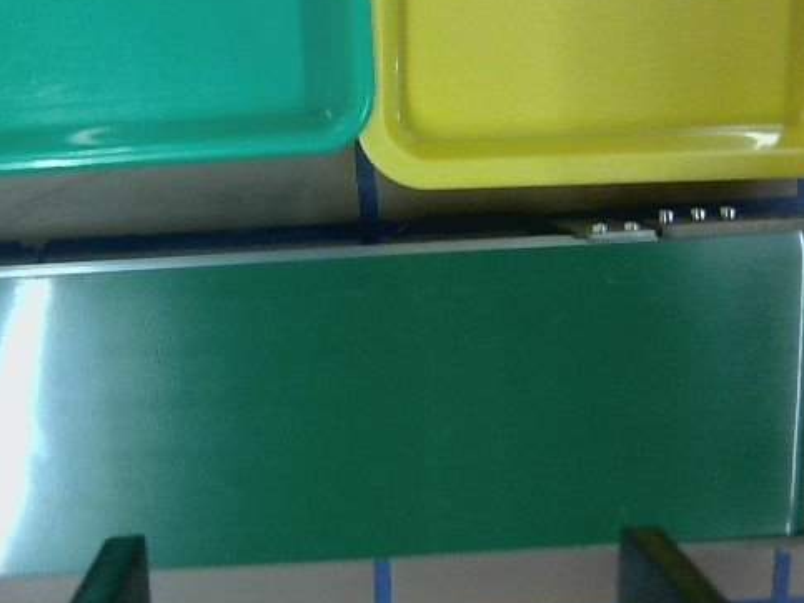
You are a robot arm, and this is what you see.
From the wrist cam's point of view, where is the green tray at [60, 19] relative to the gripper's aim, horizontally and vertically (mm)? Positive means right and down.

[-144, -158]

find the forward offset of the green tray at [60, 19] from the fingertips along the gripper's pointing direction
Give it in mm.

250

